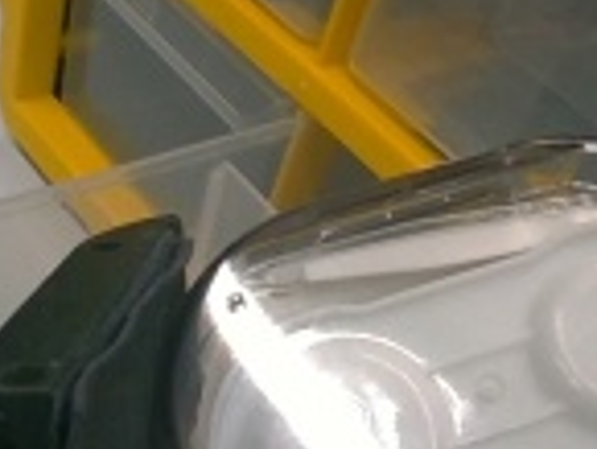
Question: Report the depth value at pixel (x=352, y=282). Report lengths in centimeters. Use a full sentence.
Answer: Pixel (x=352, y=282) lies at roughly 8.1 centimeters from the camera.

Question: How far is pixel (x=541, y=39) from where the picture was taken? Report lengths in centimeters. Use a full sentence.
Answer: Pixel (x=541, y=39) is at a depth of 18.2 centimeters.

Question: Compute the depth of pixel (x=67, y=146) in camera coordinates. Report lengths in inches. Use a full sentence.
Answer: From the viewpoint of this photo, pixel (x=67, y=146) is 12.8 inches away.

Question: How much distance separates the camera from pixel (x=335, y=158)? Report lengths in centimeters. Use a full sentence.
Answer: Measured from the camera, pixel (x=335, y=158) is 23.2 centimeters away.

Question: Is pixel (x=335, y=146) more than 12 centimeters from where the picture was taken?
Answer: Yes.

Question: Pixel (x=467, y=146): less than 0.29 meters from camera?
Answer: Yes.

